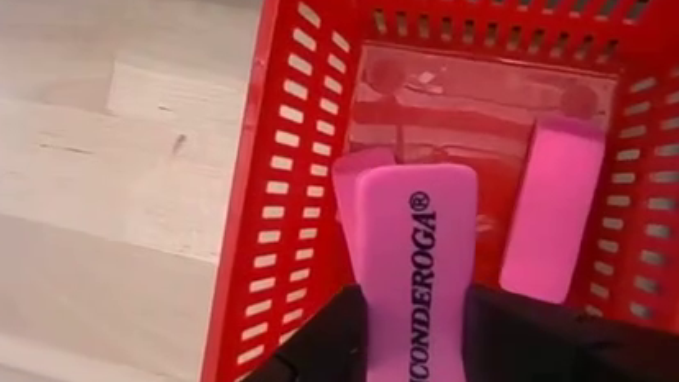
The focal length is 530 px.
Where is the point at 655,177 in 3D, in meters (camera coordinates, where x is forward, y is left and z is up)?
(0.140, -0.086, 0.004)

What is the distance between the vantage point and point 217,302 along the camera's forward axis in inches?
5.39

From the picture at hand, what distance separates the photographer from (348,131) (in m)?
0.19

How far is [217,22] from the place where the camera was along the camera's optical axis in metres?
0.20

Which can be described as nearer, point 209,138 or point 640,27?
point 640,27

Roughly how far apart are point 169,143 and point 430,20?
0.344 feet

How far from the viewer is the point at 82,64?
21.2cm

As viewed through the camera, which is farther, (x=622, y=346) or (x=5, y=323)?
(x=5, y=323)

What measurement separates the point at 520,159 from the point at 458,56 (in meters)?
0.04

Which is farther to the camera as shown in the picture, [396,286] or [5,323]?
[5,323]

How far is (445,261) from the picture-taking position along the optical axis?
99 millimetres

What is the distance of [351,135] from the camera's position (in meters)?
0.19

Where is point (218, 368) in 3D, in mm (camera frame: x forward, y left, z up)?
(137, 31, -46)

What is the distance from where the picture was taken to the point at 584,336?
66 millimetres

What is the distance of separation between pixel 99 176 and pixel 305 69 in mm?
103

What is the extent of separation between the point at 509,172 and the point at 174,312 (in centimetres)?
13.2

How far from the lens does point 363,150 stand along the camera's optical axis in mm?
185
